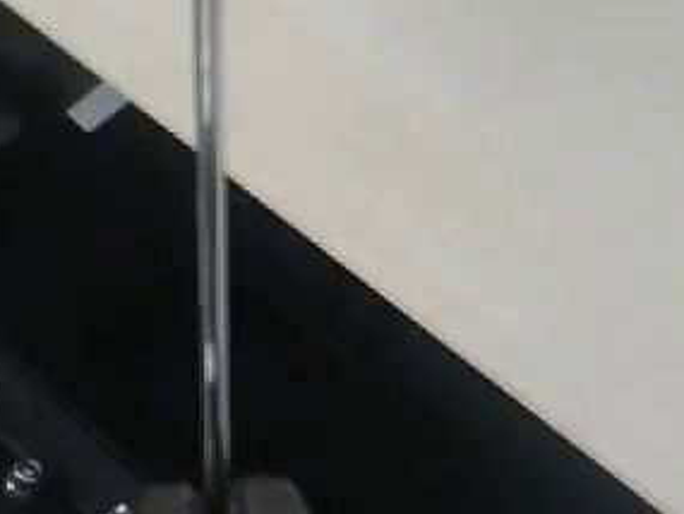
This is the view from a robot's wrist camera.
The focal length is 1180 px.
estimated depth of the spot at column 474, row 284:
26.0 centimetres.
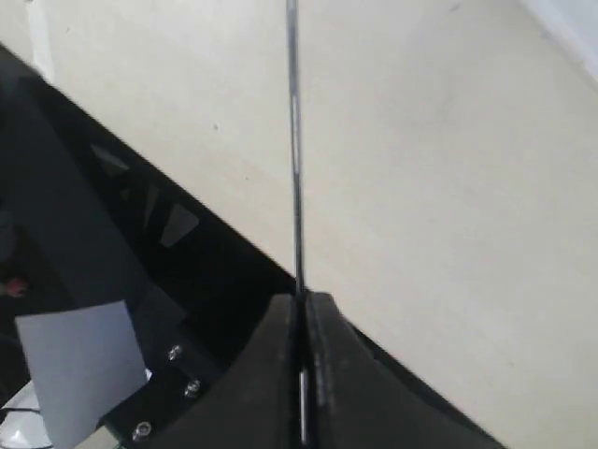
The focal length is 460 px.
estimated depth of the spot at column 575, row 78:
18.7 centimetres.
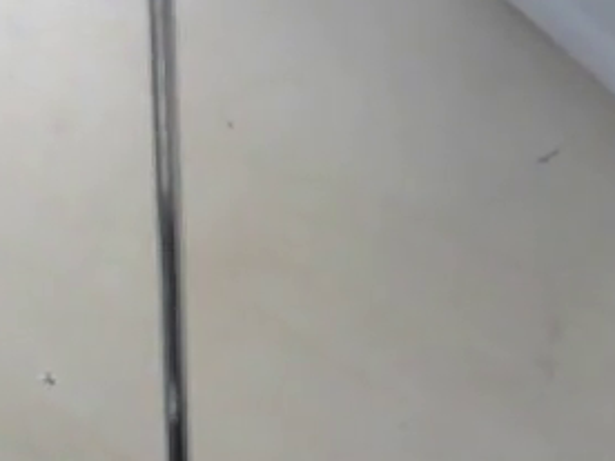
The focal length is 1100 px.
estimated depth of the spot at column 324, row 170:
26.4 centimetres.
